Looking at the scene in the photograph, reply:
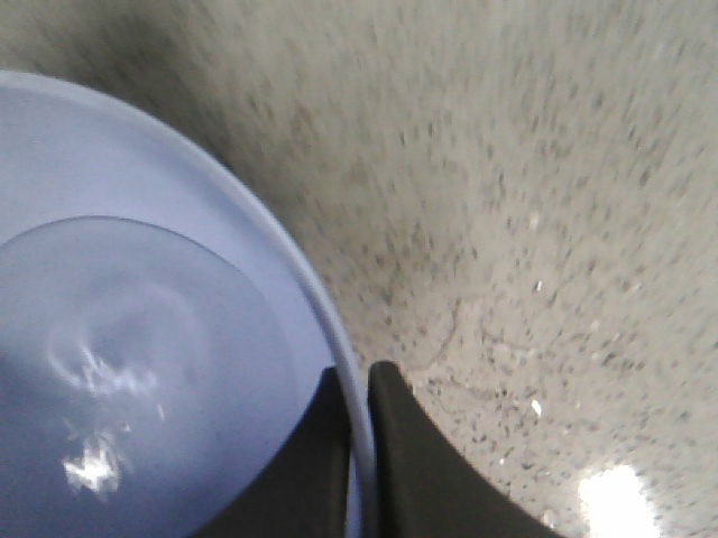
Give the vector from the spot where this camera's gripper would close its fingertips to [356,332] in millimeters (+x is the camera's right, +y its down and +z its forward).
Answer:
(-3, -7, 66)

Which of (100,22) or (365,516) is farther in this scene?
(100,22)

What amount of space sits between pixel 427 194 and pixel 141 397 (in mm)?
108

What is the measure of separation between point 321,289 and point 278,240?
0.018 meters

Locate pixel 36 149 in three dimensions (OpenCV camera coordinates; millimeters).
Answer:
(-75, -25, 127)

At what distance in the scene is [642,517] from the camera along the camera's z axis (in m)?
0.178

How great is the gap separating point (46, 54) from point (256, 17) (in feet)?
0.241

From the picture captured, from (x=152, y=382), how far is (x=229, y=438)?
0.090 feet

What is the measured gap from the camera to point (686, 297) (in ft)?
0.588

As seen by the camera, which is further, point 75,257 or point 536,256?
point 536,256

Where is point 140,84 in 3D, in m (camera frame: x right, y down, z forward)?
(-0.076, -0.059, 0.189)

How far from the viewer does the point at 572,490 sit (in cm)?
17.9

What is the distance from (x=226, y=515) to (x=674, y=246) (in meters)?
0.167

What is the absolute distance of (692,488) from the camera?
178 millimetres

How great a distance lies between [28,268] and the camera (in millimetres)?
149

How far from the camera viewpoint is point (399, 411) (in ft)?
0.299

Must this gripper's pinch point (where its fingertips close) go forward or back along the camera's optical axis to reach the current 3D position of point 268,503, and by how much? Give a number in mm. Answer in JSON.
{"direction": "back", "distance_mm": 49}

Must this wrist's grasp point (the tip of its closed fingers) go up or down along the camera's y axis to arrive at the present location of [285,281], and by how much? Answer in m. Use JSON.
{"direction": "up", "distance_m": 0.025}

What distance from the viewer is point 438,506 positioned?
6.6 cm

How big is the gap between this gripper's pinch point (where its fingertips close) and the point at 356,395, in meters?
0.020

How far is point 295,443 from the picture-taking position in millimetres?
83

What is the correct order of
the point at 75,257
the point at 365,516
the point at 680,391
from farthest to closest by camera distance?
1. the point at 680,391
2. the point at 75,257
3. the point at 365,516

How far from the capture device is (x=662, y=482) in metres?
0.178

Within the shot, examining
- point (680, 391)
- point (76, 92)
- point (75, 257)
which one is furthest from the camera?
point (680, 391)

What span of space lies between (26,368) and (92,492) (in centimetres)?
3.9

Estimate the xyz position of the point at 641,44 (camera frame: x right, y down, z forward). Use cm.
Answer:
(9.1, -7.0, 18.2)
